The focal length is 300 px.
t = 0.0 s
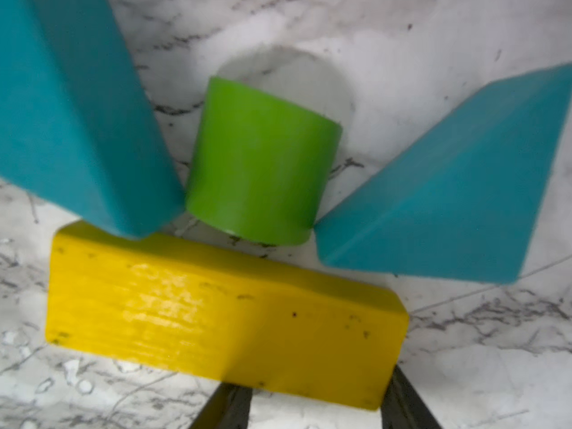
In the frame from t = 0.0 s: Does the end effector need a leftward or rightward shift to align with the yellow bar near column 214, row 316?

left

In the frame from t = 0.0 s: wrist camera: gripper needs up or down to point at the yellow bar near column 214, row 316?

up

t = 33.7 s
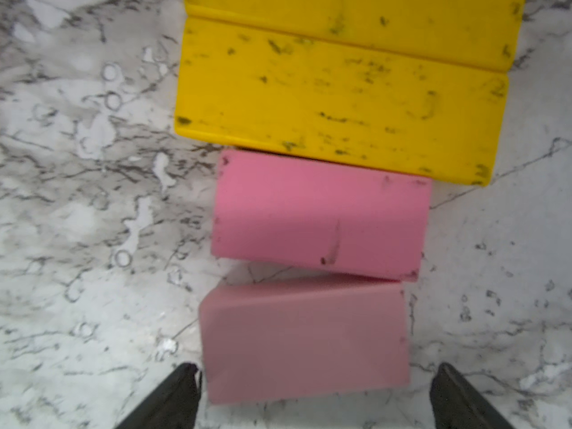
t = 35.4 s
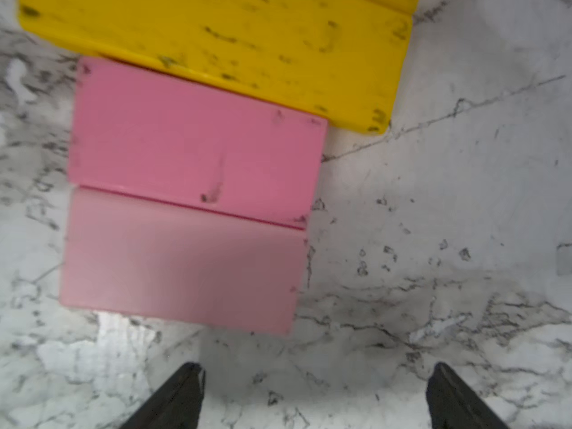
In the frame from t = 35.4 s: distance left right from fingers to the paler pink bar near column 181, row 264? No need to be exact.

left 4cm

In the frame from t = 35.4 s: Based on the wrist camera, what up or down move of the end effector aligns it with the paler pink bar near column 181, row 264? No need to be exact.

up 4cm

